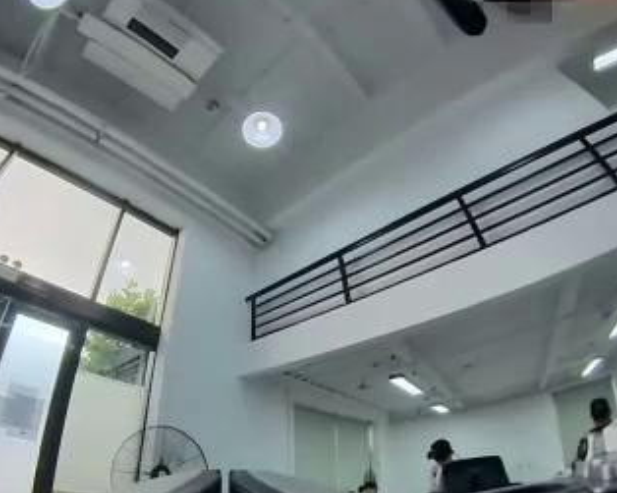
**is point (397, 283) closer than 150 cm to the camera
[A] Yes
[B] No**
[B] No

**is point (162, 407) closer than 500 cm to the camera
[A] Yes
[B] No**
[A] Yes

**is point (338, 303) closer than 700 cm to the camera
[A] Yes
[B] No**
[A] Yes

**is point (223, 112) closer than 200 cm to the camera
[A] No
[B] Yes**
[A] No

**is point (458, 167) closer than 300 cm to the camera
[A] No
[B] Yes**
[A] No

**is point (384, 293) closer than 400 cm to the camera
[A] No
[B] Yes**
[B] Yes

